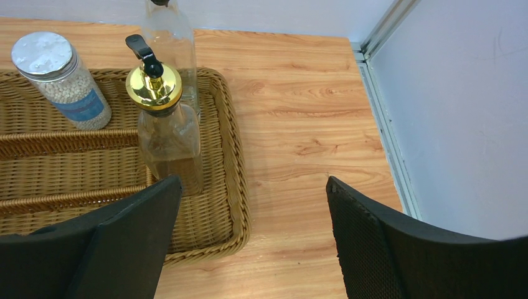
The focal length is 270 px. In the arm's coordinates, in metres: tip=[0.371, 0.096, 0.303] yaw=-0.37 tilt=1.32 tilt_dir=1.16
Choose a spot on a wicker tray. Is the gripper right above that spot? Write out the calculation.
Wicker tray: at (70, 169)
Where the gripper would land: (223, 241)
Offset right in the picture ≈ -0.230 m
Offset up in the picture ≈ 0.092 m
Picture right, in the arm's axes = (cos(yaw), sin(yaw)) = (cos(-0.37), sin(-0.37)) = (0.932, -0.362)
Picture up, in the arm's axes = (-sin(yaw), cos(yaw)) = (0.362, 0.932)
Move = offset right × picture right + offset up × picture up = -0.230 × (0.932, -0.362) + 0.092 × (0.362, 0.932) = (-0.181, 0.169) m
Goal = tip + move = (0.371, 0.096) + (-0.181, 0.169) = (0.190, 0.265) m
Length of the move = √((-0.181)² + 0.169²) = 0.248 m
Lined up (within 0.02 m)? 0.248 ≥ 0.02, so no
